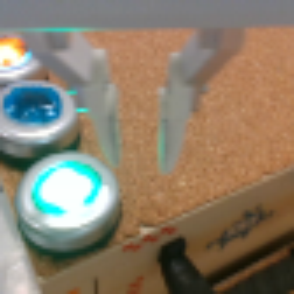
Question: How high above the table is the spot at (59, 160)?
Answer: 3.8 cm.

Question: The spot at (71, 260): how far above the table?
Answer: 0.0 cm.

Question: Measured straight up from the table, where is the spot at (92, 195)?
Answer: 3.8 cm.

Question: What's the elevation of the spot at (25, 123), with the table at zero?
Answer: 4.2 cm.

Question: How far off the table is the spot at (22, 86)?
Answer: 4.5 cm.

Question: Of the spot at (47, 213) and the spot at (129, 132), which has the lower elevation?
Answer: The spot at (129, 132).

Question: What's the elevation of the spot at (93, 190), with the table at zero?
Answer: 3.8 cm.

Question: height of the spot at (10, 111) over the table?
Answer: 4.4 cm.

